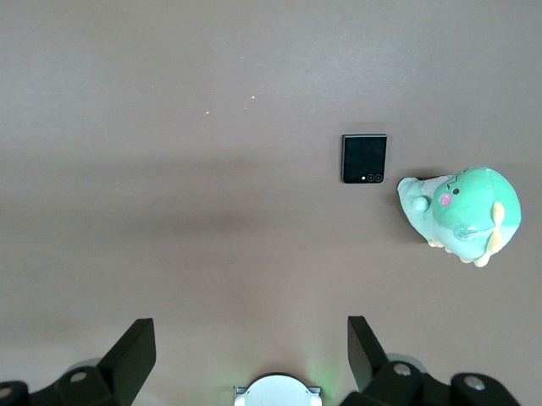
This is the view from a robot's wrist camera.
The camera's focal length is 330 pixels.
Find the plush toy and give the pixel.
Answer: (x=461, y=213)
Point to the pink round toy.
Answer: I can't answer that: there isn't a pink round toy in the photo.
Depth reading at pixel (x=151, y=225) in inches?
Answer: The camera is separated from pixel (x=151, y=225) by 24.0 inches.
